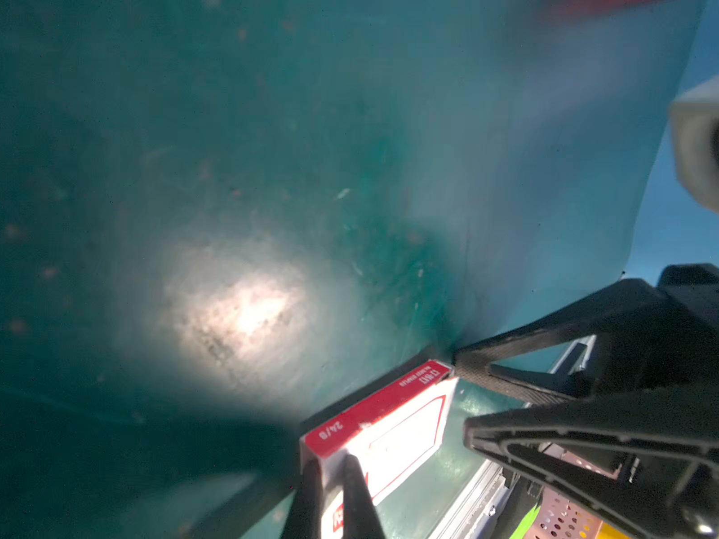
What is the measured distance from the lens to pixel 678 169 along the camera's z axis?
0.097 m

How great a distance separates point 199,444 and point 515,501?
372 mm

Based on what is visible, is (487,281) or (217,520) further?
(487,281)

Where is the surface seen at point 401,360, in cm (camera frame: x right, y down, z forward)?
(1.5, 3.3, 11.7)

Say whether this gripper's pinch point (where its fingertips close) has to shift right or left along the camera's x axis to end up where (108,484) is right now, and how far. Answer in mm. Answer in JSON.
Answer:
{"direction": "left", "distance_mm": 39}

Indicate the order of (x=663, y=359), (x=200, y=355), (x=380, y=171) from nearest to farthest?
(x=200, y=355) < (x=380, y=171) < (x=663, y=359)

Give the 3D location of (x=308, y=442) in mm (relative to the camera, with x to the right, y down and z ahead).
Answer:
(-15, 47, 85)

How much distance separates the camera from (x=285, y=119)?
0.200 ft

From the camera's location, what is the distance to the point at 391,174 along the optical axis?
86 mm

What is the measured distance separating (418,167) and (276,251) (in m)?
0.051

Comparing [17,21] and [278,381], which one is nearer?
[17,21]

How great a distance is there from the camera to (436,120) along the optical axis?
9.4 centimetres

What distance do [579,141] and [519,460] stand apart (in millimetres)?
158

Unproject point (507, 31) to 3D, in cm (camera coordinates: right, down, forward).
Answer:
(4.6, -7.1, 10.6)

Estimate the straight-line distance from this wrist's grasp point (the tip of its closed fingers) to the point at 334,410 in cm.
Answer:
1.3

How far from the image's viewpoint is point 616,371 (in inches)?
5.32

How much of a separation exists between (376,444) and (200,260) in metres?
0.079

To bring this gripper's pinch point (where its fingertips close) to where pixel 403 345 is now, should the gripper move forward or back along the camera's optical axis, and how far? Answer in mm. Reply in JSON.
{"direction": "forward", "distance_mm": 24}

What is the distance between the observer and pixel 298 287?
7.4 centimetres

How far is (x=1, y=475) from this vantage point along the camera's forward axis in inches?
1.60

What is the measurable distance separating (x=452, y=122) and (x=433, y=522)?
22.0cm

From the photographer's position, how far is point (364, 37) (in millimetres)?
69

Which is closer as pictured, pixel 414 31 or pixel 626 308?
pixel 414 31

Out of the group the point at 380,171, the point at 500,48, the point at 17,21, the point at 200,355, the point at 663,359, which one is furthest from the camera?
the point at 663,359

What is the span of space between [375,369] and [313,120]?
0.076 m

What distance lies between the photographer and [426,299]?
0.386 ft

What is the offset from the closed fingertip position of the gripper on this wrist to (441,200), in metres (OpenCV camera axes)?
(0.037, -0.077, 0.016)
